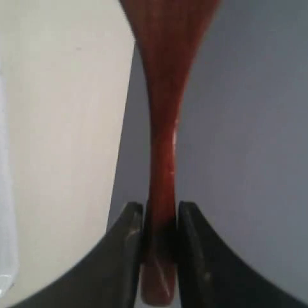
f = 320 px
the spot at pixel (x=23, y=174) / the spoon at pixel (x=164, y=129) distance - 21.8 cm
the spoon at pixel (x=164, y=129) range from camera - 9.1 cm
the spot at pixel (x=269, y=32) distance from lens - 36.2 cm
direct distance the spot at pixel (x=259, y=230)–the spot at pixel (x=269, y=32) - 27.2 cm
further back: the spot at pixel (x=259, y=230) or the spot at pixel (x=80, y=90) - the spot at pixel (x=259, y=230)
